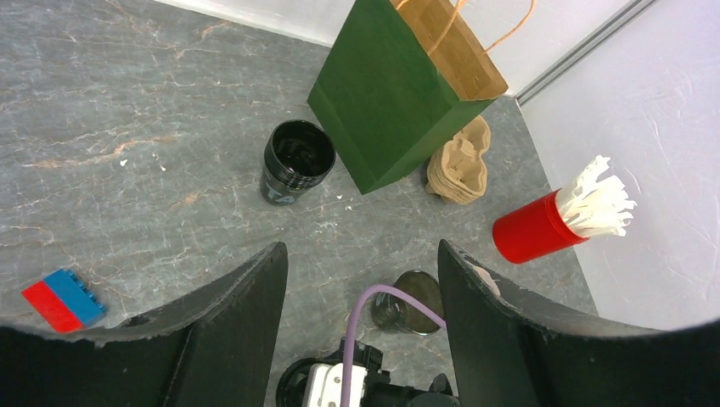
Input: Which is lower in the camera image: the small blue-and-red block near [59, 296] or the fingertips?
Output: The small blue-and-red block near [59, 296].
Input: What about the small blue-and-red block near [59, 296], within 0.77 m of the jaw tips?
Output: yes
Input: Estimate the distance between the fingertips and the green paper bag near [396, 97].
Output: About 39.2 cm.
